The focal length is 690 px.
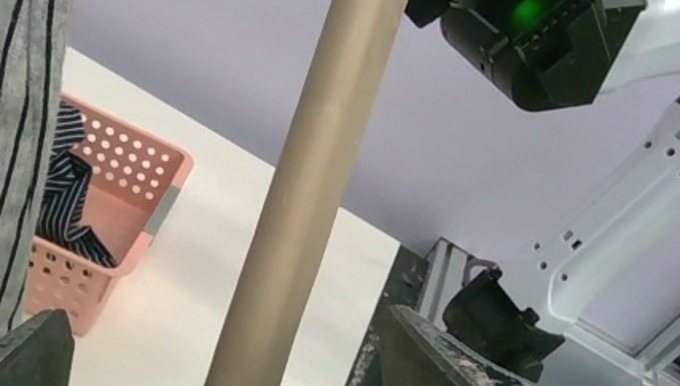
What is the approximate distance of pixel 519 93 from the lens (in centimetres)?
36.6

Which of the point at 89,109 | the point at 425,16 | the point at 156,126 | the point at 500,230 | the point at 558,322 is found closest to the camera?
the point at 425,16

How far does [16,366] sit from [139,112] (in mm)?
776

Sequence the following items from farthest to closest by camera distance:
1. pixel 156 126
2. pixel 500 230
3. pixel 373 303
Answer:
pixel 500 230
pixel 156 126
pixel 373 303

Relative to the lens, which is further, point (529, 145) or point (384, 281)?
point (529, 145)

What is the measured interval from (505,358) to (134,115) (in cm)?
51.3

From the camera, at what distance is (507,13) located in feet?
1.149

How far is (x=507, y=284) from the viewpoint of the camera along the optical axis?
592 millimetres

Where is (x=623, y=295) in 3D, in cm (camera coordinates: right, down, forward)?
(34.2, 12.8, 89.8)

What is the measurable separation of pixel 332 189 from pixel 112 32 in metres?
0.895

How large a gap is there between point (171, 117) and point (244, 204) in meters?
0.172

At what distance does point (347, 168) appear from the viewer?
137 mm

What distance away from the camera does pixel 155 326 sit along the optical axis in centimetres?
57.3

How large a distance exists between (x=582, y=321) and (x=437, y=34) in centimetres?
40.9

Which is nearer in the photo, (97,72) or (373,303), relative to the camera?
(373,303)

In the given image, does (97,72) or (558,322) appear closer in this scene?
(558,322)

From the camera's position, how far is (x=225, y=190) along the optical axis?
79.3 centimetres

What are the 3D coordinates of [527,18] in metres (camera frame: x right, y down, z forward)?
(0.087, -0.082, 0.348)

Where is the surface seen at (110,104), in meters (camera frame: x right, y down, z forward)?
(-0.283, -0.109, 0.824)

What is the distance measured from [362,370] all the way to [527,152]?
0.361m

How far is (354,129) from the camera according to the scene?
136mm

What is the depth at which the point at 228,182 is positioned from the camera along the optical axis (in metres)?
0.808

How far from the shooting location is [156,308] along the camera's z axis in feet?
1.933
